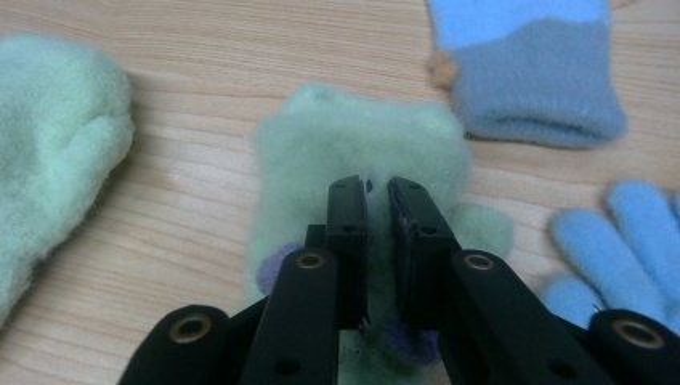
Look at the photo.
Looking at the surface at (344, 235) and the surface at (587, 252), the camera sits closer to the surface at (344, 235).
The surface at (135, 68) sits 16.0 centimeters from the camera.
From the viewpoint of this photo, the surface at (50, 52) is 12.5 centimeters away.
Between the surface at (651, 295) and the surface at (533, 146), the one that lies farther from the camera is the surface at (533, 146).
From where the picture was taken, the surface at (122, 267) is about 11.9 centimeters away.
